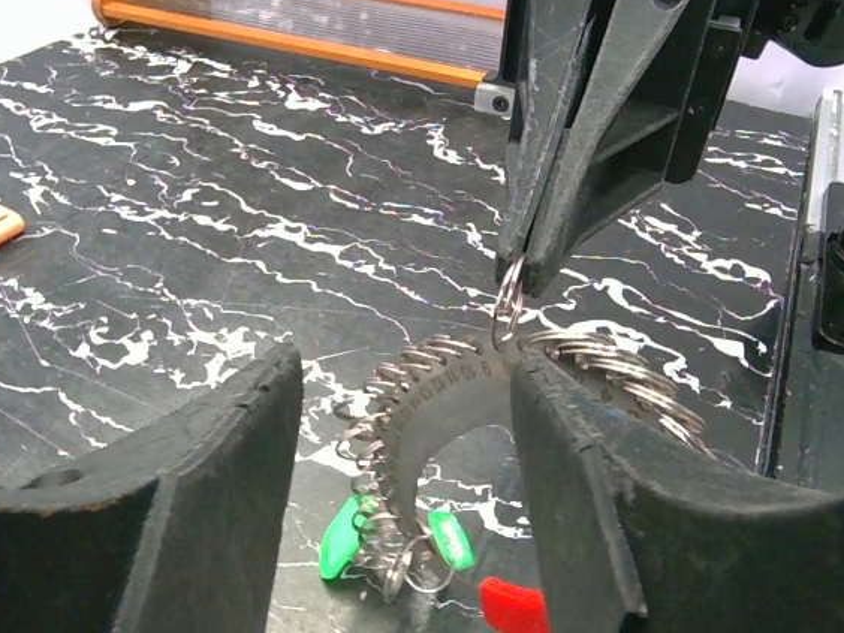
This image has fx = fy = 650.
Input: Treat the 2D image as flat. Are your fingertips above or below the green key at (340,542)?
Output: The fingertips appear above the green key at (340,542) in the 2D image.
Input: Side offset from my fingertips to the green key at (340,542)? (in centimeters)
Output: The horizontal offset in the image from the tool tip to the green key at (340,542) is 2.8 centimeters to the left.
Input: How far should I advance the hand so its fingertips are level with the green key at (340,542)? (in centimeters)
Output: The forward distance from the fingertips along the approach axis to the green key at (340,542) is 0.5 centimeters.
